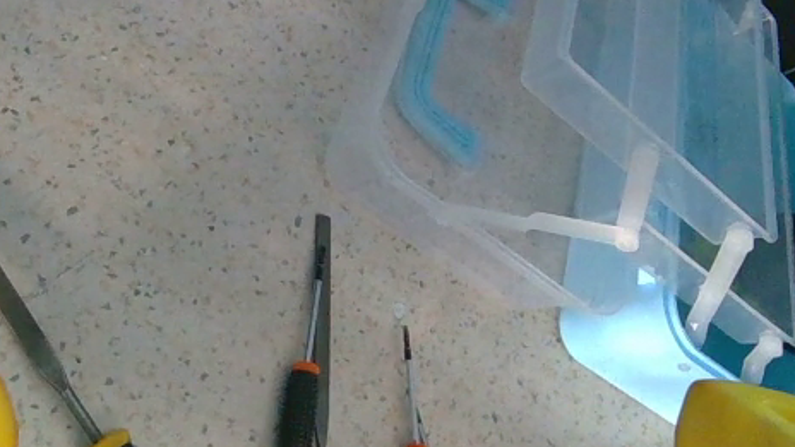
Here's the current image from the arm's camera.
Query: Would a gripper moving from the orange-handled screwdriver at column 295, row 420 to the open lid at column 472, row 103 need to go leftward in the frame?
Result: No
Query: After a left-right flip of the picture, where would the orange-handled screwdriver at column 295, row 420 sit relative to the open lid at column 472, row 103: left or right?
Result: Right
